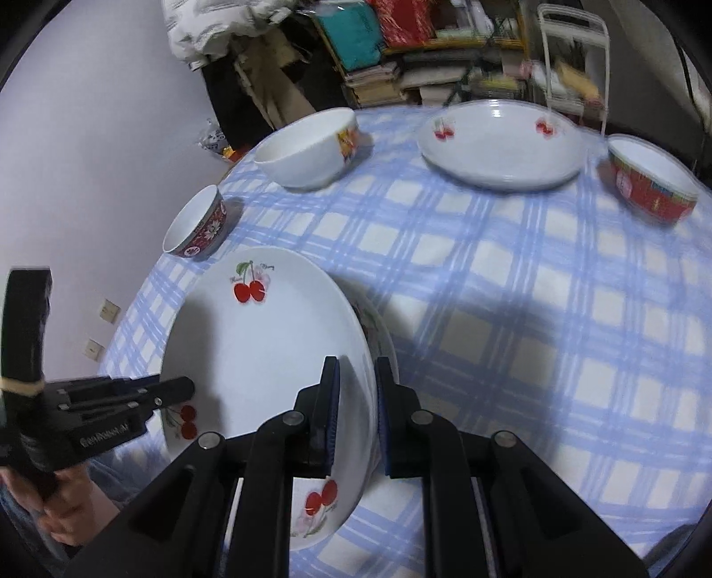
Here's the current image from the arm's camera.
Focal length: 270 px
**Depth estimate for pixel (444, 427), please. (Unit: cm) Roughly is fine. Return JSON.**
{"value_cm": 7}

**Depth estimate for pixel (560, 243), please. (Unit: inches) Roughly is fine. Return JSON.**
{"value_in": 7}

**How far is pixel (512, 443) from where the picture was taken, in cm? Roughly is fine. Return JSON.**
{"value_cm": 6}

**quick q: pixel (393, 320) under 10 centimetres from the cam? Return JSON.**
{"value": false}

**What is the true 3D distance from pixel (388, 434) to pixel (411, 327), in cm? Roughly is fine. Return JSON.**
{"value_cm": 11}

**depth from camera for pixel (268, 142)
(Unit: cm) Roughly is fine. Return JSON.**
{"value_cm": 32}

